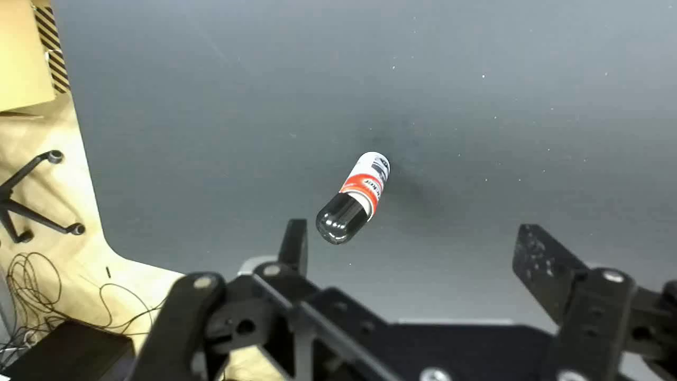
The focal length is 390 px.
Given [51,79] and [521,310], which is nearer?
[521,310]

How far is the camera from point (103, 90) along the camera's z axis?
26.85 inches

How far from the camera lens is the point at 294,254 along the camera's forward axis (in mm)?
125

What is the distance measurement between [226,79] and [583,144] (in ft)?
1.75

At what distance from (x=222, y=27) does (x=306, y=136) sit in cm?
20.4

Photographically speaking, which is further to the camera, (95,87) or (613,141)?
(95,87)

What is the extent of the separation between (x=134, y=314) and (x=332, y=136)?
2.21 m

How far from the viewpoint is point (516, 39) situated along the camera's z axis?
498 millimetres

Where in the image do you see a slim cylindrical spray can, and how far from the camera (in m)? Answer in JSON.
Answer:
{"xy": [365, 180], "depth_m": 0.514}

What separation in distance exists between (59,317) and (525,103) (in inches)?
117.10

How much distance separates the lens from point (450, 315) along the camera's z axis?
2.350 ft

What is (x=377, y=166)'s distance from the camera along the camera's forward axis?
0.56 metres

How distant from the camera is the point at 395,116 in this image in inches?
22.75

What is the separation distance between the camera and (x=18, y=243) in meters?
2.18

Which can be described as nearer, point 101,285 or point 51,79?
point 51,79

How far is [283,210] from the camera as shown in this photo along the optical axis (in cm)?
70.3

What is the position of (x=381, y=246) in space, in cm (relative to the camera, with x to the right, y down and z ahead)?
(7.2, 9.5, 68.6)

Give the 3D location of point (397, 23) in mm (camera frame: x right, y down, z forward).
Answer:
(77, -228, 523)
